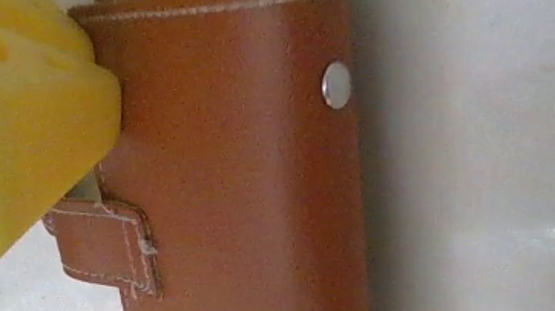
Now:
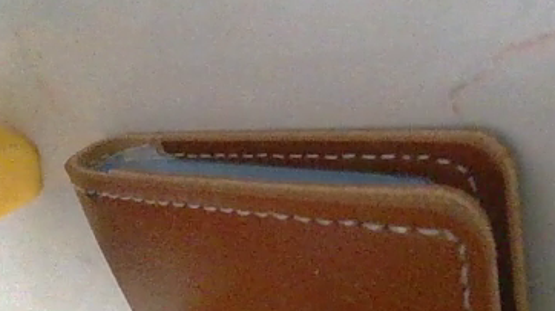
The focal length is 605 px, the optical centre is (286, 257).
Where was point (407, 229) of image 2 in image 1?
moved
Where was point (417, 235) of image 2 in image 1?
moved
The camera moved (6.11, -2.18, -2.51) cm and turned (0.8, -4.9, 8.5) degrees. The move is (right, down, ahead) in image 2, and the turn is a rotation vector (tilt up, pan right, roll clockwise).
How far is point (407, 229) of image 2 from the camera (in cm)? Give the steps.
Match in image 1: it moved, so can't triangulate
Estimated depth ≈ 6.0 cm
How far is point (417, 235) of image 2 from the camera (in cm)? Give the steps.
Match in image 1: it moved, so can't triangulate
Estimated depth ≈ 5.9 cm
